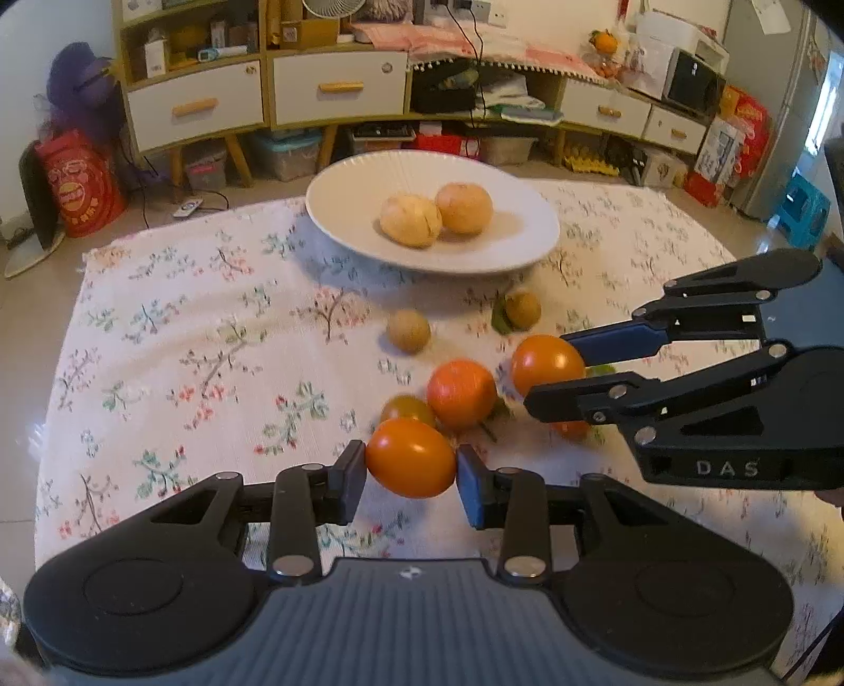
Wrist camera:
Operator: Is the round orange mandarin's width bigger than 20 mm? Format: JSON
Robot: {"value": true}
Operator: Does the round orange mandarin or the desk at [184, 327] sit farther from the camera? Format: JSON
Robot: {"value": "desk"}
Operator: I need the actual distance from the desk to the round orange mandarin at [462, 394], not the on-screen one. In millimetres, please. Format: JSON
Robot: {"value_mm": 192}
